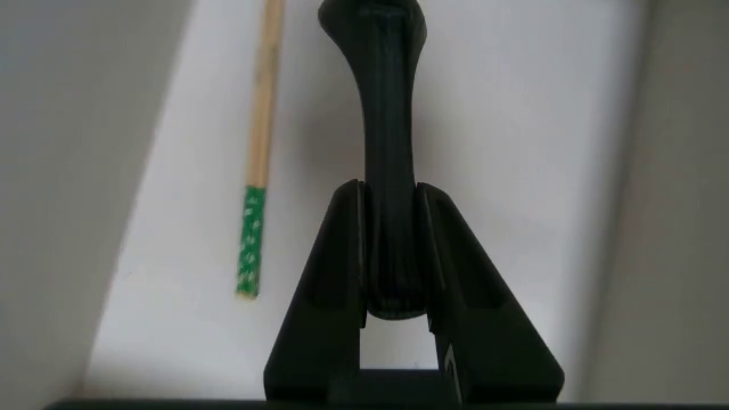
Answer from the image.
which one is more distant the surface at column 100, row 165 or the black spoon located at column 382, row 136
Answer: The surface at column 100, row 165.
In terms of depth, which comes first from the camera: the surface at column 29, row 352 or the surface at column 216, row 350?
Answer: The surface at column 29, row 352.
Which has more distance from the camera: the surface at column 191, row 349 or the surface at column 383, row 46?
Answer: The surface at column 191, row 349.
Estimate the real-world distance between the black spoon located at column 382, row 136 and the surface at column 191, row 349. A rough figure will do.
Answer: 21 cm.
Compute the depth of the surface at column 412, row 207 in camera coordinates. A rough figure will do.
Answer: 13 cm.
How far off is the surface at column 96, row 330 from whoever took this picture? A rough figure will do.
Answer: 25 cm.
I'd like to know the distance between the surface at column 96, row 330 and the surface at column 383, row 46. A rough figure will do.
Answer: 26 cm.
